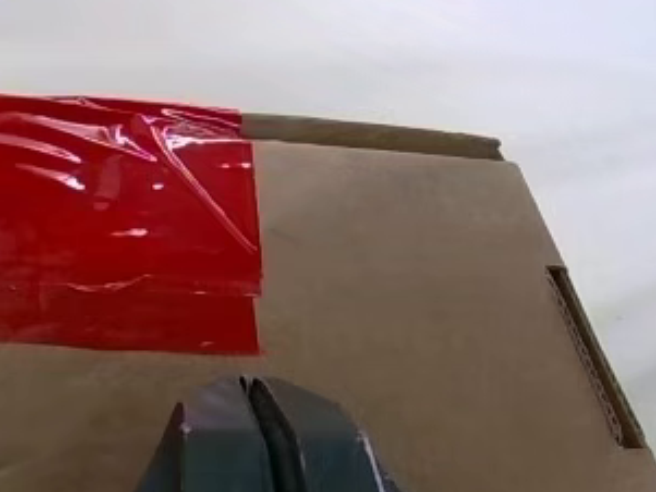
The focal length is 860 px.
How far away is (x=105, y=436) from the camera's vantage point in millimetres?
101

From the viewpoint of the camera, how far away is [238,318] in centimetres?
12.2

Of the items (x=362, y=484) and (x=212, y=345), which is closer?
(x=362, y=484)

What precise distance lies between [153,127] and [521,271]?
6.7 cm

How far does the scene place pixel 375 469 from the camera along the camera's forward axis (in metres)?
0.070

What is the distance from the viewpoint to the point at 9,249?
0.401ft

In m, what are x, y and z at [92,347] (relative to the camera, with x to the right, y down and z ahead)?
(-0.032, 0.013, 0.112)

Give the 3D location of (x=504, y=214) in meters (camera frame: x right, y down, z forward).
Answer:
(0.030, -0.005, 0.155)

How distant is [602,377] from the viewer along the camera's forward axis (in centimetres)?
13.0

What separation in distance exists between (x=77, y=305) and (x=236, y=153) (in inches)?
1.83

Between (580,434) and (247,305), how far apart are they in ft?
0.161

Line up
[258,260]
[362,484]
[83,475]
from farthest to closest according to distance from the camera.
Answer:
1. [258,260]
2. [83,475]
3. [362,484]

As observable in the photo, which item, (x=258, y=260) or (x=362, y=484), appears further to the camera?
(x=258, y=260)

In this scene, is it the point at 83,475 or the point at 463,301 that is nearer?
the point at 83,475

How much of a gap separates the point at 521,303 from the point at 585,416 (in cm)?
2.2

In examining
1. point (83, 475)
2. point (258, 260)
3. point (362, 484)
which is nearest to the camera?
point (362, 484)

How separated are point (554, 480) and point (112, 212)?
7.5 centimetres

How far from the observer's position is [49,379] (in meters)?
0.106

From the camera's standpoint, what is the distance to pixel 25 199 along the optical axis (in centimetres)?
13.1

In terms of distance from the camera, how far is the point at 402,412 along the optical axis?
0.382ft

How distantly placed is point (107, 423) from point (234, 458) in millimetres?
39

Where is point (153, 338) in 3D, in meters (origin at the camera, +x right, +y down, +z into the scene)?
(-0.024, 0.013, 0.115)

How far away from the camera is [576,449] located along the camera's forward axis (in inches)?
4.68
